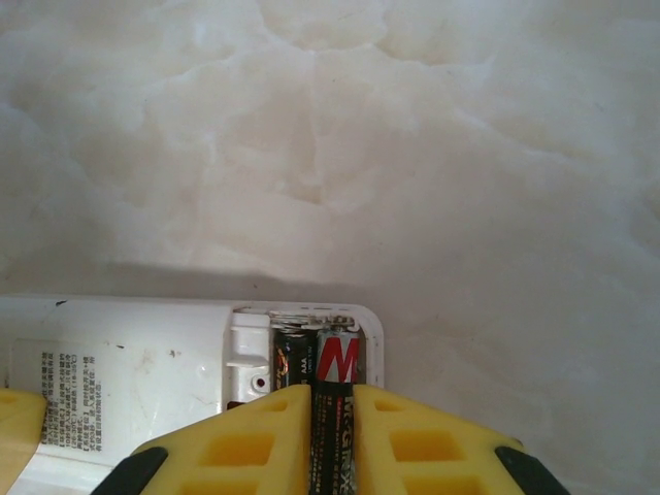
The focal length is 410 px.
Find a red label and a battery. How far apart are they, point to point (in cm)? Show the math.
Red label: pixel (333, 355), depth ≈ 9.3 cm
Battery: pixel (294, 348), depth ≈ 9.6 cm
Difference across the image ≈ 0.9 cm
Depth difference = 9.6 - 9.3 = 0.3 cm
Total distance = √(difference across the image² + depth difference²) = √(0.9² + 0.3²) = 0.9 cm
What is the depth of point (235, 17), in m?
0.118
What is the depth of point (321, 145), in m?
0.110
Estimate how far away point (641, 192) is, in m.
0.091
